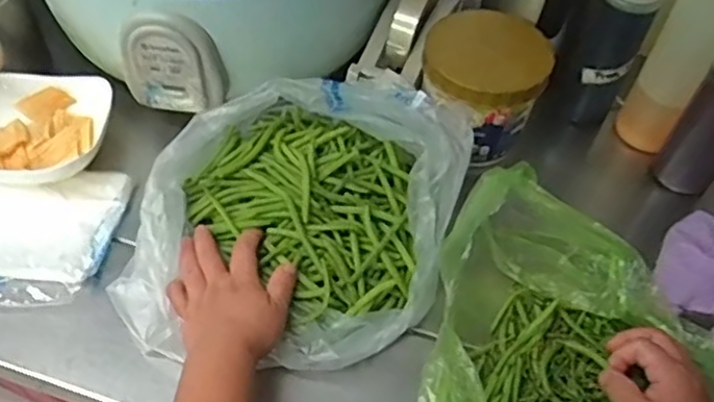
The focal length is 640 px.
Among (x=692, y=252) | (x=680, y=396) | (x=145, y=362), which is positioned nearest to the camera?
(x=680, y=396)

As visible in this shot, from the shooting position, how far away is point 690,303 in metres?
0.60

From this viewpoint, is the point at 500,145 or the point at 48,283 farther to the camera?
the point at 500,145

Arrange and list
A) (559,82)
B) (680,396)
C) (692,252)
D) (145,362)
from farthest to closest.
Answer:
(559,82) → (692,252) → (145,362) → (680,396)

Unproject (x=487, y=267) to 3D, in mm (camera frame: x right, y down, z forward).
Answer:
(120, 61, 597)

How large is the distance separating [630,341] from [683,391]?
0.176ft

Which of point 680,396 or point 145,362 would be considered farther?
point 145,362

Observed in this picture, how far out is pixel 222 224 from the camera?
56.7 cm

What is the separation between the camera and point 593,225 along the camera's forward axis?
549 mm

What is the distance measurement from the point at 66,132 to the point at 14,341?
22.9 centimetres

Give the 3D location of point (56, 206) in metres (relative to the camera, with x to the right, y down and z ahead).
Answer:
(-0.290, 0.006, 0.608)

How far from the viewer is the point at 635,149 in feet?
2.40

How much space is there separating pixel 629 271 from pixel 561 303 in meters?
0.06

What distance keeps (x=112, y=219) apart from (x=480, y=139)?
37.1 centimetres

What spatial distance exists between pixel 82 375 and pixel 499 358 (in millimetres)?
353

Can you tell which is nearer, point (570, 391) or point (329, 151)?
point (570, 391)

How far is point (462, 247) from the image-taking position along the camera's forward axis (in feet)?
1.68

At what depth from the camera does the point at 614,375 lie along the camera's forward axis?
507 millimetres

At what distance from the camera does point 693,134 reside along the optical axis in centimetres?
63.8

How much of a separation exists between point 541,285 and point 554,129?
25.5 cm

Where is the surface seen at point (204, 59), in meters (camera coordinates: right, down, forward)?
(-0.147, -0.135, 0.618)

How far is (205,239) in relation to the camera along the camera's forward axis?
0.55 meters

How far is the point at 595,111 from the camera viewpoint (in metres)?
0.73
